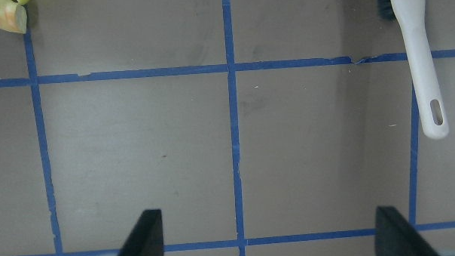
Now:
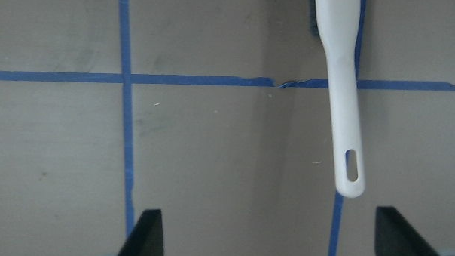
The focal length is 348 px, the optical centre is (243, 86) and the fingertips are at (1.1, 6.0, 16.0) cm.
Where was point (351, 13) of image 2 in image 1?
out of view
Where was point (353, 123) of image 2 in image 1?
[433, 79]
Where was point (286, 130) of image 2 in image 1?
[365, 99]
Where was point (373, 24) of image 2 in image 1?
[429, 4]
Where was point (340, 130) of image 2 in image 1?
[423, 85]
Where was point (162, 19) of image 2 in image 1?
[257, 15]
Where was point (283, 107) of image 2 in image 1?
[361, 80]
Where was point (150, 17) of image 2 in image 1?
[248, 15]
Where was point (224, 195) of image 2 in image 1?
[317, 162]
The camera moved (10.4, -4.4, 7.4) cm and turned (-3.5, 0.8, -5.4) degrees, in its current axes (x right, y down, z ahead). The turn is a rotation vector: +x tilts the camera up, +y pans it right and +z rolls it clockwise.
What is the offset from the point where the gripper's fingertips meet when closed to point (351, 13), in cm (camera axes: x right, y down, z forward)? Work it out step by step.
In image 1: out of view, so can't triangulate
Depth ≈ 30.1 cm
Right of the camera = (x - centre x) * depth / focal length = (351 - 243) * 30.1 / 348 = 9.3 cm
Down from the camera = (y - centre y) * depth / focal length = (13 - 86) * 30.1 / 348 = -6.3 cm
Offset = (right, down, depth) - fingertips = (9.3, -6.3, 30.1) - (1.1, 6.0, 16.0) = (8.2, -12.3, 14.1) cm
If I closed now, would that point be between the fingertips? no
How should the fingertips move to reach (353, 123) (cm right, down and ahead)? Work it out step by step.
In image 1: (433, 79)
Lens distortion: small
Without the rotation = (433, 79) rotated by (3.5, -0.8, 5.4) degrees = (428, 75)
Shift in x = 428 - 353 = 75 px
Pixels from centre = 428 - 243 = 185 px
Depth = (focal length * move right - pixels from centre * move ahead) / shift = (348 * 10.4 - 185 * 7.4) / 75 = (3619.2 - 1369) / 75 = 2250.2 / 75 = 30.0 cm
Right of the camera = (x - centre x) * depth / focal length = (353 - 243) * 30.0 / 348 = 9.5 cm
Down from the camera = (y - centre y) * depth / focal length = (123 - 86) * 30.0 / 348 = 3.2 cm
Offset = (right, down, depth) - fingertips = (9.5, 3.2, 30.0) - (1.1, 6.0, 16.0) = (8.4, -2.8, 14.0) cm
If I closed now, would that point be between the fingertips? no
